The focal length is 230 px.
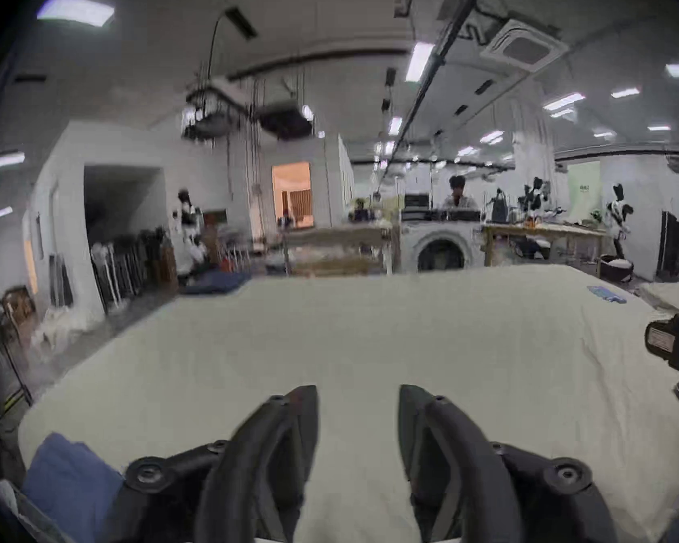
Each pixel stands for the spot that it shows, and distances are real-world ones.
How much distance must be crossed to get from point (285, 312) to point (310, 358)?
20.7 cm

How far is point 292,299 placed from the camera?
727 millimetres

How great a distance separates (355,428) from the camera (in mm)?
306

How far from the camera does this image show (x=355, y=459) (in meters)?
0.248

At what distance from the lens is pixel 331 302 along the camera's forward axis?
0.803 m

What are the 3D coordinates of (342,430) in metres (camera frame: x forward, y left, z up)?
(0.294, -0.001, -0.240)

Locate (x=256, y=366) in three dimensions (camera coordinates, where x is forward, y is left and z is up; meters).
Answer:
(0.374, 0.152, -0.167)

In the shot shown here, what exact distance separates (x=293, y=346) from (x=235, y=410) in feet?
0.713

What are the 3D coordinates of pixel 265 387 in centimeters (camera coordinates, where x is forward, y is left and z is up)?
(33.1, 12.3, -18.6)

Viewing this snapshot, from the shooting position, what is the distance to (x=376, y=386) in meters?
0.434

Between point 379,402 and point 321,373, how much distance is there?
126 mm

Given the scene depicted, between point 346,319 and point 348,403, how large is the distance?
349 mm

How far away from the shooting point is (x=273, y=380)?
0.353 m

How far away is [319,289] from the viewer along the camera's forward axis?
3.019 feet

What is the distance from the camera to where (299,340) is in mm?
506

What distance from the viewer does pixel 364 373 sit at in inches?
18.33
